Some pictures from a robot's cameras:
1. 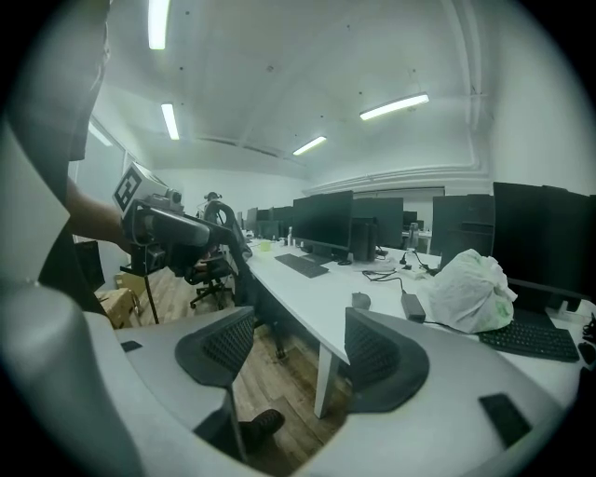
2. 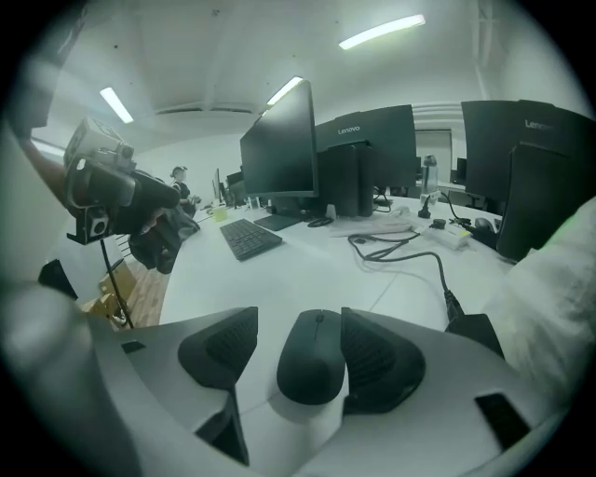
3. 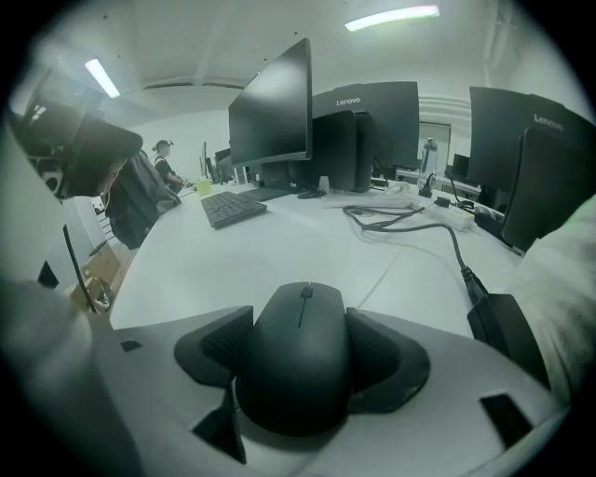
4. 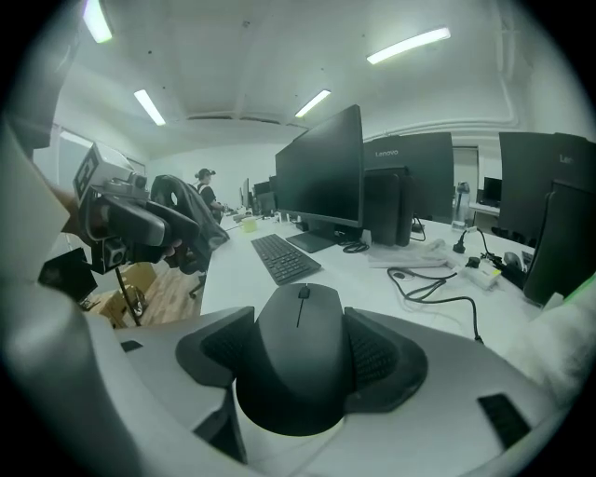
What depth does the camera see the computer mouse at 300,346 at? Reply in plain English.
0.07 metres.
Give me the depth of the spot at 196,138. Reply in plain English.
Depth: 2.78 metres.
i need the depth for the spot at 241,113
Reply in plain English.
Somewhere near 3.00 metres.
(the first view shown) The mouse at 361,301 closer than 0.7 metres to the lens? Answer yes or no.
Yes
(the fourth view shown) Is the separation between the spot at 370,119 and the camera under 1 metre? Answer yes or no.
No
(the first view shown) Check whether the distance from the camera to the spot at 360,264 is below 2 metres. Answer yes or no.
Yes
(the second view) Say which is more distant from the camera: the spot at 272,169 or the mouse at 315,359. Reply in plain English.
Farther: the spot at 272,169
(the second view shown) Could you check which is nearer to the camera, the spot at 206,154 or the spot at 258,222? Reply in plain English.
The spot at 258,222 is closer to the camera.
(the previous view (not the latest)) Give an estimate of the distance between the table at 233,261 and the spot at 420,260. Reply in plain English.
That's roughly 0.25 metres.
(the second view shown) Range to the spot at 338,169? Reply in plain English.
Roughly 0.43 metres.
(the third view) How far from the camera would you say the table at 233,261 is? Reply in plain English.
That's 0.18 metres.
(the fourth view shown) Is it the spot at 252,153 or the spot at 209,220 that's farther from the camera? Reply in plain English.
The spot at 252,153.
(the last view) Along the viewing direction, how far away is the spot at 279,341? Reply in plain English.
Looks like 0.07 metres.
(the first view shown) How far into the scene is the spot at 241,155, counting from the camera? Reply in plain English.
Its depth is about 3.96 metres.
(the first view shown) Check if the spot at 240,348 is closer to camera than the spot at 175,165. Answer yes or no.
Yes
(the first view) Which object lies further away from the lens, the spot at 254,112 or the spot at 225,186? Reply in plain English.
The spot at 225,186 is the farther one.
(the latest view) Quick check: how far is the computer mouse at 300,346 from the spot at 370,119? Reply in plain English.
Roughly 4.24 metres in a straight line.
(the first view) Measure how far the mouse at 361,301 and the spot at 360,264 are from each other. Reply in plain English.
That's roughly 0.44 metres.
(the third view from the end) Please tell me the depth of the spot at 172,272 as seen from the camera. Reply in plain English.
The spot at 172,272 sits about 0.33 metres away.
